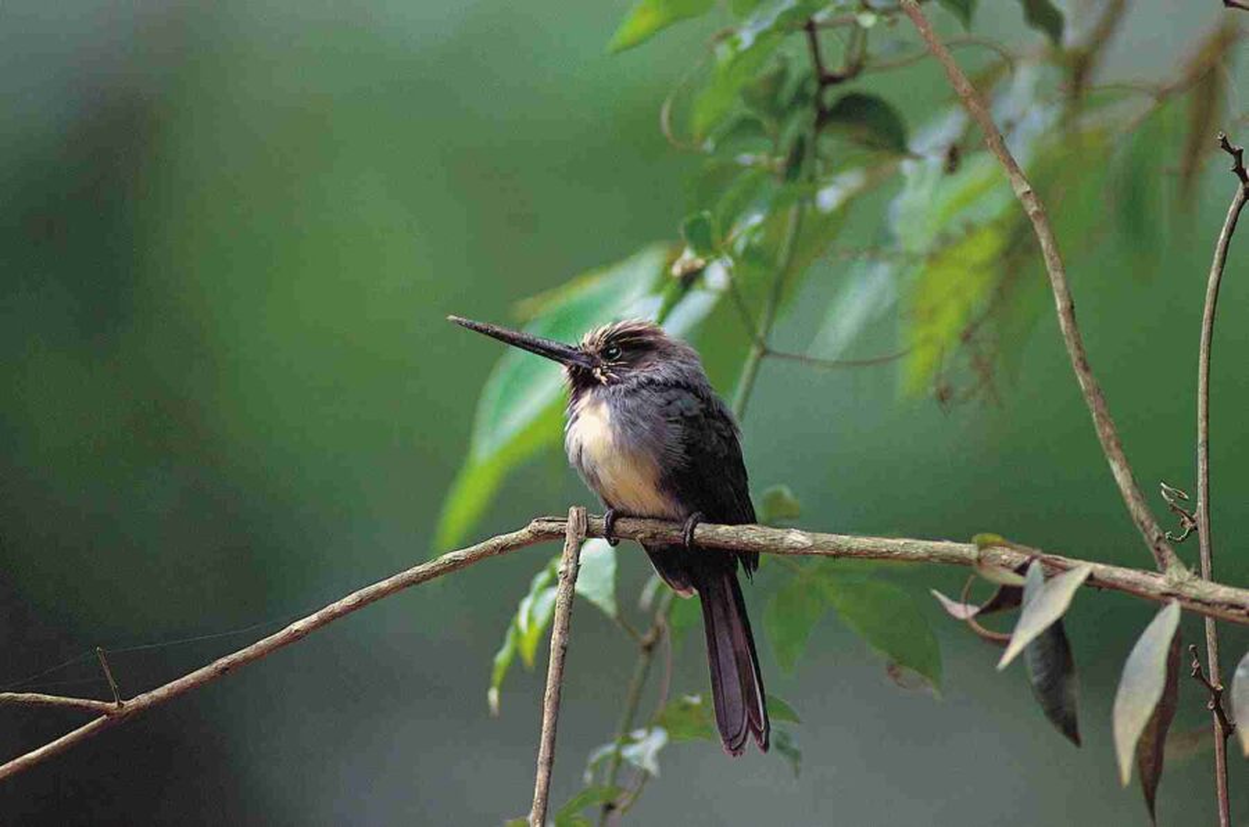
Input: Guess the length of the green leaf seen at <540, 380>.
Output: ~12.8 cm
